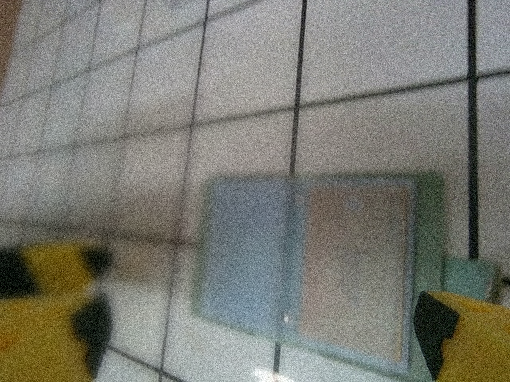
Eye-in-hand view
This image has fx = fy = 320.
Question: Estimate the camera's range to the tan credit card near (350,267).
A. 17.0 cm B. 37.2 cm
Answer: A

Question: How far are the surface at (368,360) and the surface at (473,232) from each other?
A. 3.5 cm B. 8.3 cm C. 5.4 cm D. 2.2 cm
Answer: B

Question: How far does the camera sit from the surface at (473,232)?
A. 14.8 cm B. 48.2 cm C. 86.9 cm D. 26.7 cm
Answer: A

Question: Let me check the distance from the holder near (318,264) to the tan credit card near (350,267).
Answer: 1.8 cm

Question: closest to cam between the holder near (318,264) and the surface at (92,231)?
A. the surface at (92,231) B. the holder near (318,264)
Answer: B

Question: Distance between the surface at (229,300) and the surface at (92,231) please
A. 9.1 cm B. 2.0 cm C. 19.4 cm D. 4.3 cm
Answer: C

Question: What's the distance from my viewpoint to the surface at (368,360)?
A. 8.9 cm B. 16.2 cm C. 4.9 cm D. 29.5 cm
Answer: B

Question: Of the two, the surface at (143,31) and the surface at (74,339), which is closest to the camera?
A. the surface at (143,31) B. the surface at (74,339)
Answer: B

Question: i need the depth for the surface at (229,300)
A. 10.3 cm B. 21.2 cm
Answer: B

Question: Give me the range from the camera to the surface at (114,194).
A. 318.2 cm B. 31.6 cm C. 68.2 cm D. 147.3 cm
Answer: B

